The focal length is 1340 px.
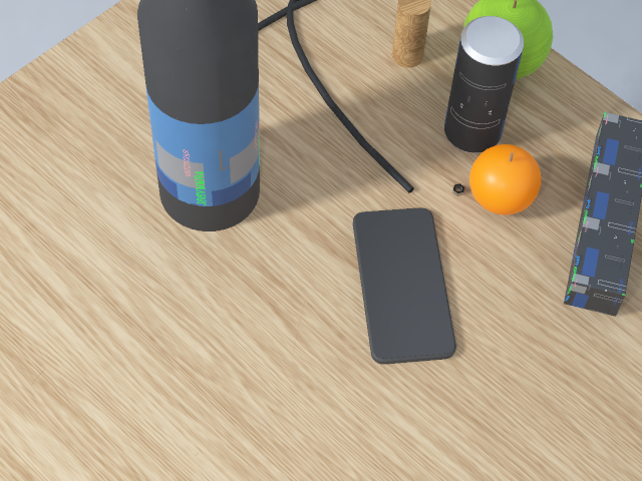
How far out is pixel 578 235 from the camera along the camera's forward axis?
1.153 metres

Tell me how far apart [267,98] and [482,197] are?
228mm

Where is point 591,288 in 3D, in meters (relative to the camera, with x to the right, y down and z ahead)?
(0.223, 0.039, 1.104)

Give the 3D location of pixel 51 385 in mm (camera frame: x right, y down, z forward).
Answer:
(-216, 116, 1082)

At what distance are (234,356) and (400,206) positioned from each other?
0.674ft

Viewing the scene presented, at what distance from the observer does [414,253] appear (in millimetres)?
1148

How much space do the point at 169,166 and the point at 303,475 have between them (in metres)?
0.272

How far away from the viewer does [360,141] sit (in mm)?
1211

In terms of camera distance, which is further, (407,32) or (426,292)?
(407,32)

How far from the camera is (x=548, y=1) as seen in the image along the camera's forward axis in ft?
7.571

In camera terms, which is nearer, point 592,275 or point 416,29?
point 592,275

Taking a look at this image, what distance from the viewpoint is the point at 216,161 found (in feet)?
3.530

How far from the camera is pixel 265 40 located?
1.277 m

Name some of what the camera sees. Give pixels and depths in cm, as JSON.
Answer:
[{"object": "can", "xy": [483, 83], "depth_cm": 112.6}, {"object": "box", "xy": [609, 214], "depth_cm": 114.0}, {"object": "phone", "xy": [403, 286], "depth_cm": 113.1}, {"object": "cylinder", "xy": [410, 32], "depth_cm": 122.3}]

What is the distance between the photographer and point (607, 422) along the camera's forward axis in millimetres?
1080

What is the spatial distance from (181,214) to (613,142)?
0.385 metres

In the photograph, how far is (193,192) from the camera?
1.113 metres
